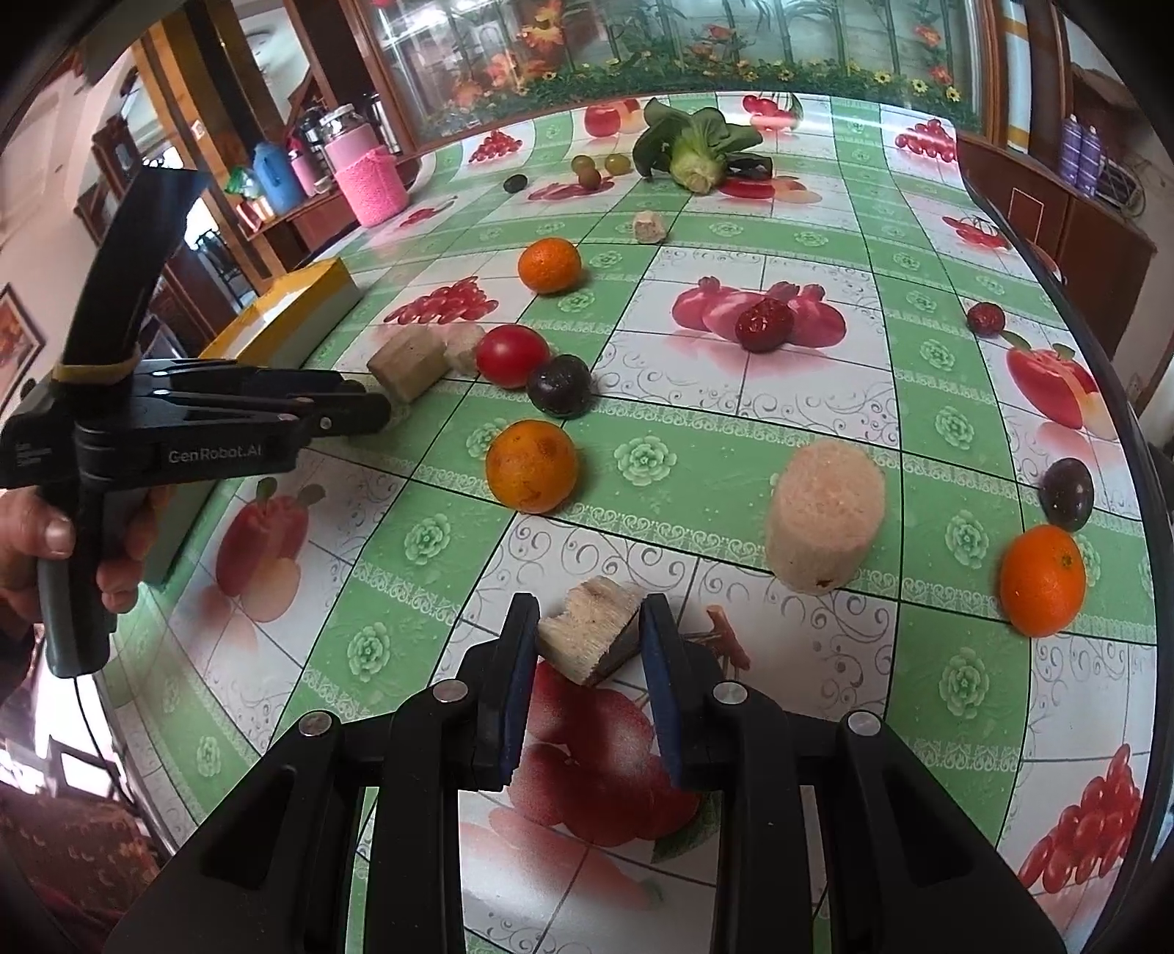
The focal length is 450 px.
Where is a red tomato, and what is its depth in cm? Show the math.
Position in the image: (511, 352)
Edges: (487, 379), (532, 329)
Size in the image = √((532 − 487)² + (379 − 329)²) = 67 px
Actual size ≈ 2.9 cm
Depth = focal length × actual size ÷ size in the image = 450 × 2.9 ÷ 67 = 19.5 cm
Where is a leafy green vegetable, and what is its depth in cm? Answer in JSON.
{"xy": [679, 144], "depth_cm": 29.4}
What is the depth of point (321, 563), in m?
0.17
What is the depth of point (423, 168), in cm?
57.1
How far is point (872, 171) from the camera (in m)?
0.30
